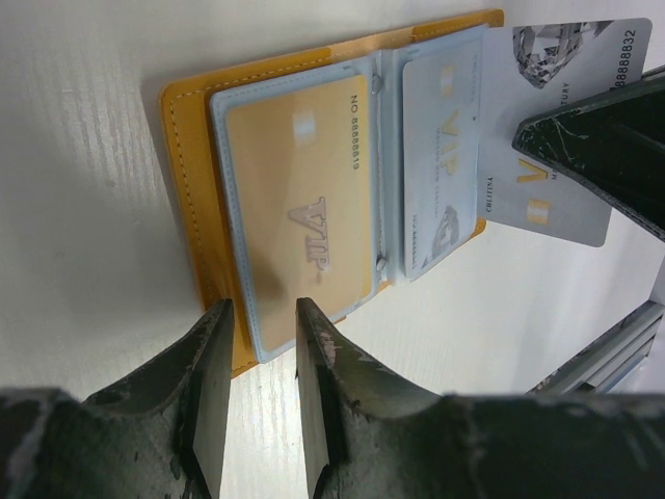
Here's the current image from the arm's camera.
**Determine how far the end effector tips are from the gold card @ 299,130.
[A] 0.06 meters [B] 0.09 meters**
[A]

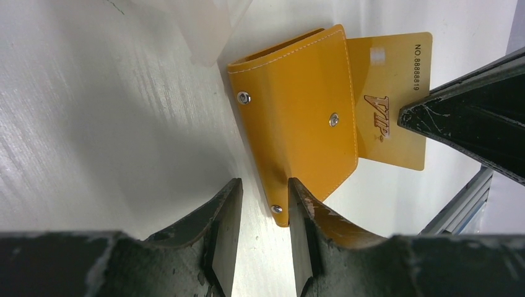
**Determine how far the end effector tips are from the card holder @ 290,80.
[A] 0.01 meters [B] 0.03 meters [C] 0.06 meters**
[C]

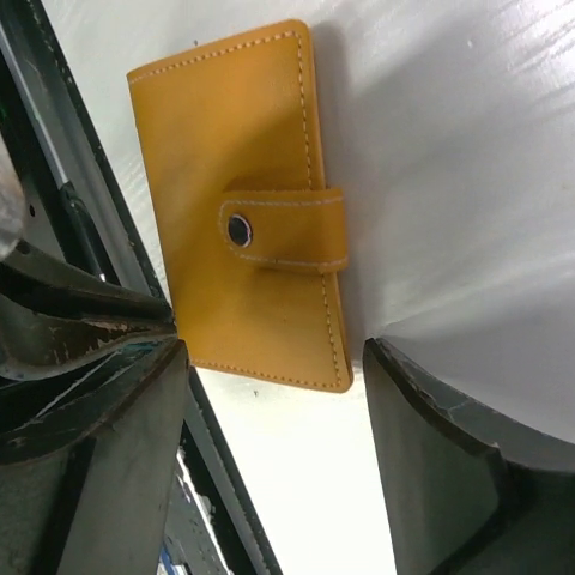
**Determine how far the end effector tips are from the wallet @ 224,98.
[A] 0.13 meters [B] 0.25 meters [C] 0.07 meters**
[C]

